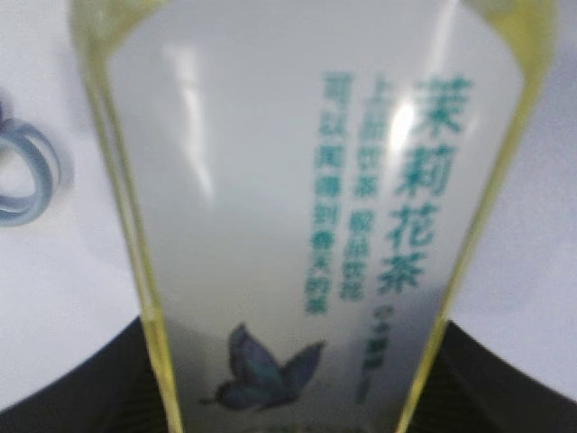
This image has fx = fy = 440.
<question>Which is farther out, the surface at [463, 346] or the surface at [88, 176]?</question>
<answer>The surface at [88, 176].</answer>
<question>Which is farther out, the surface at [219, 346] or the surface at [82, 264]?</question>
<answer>The surface at [82, 264].</answer>
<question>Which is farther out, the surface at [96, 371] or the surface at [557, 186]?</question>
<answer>The surface at [557, 186].</answer>
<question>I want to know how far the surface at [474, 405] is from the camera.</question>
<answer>6.5 centimeters.</answer>
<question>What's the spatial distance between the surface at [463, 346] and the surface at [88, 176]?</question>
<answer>12.7 centimeters.</answer>
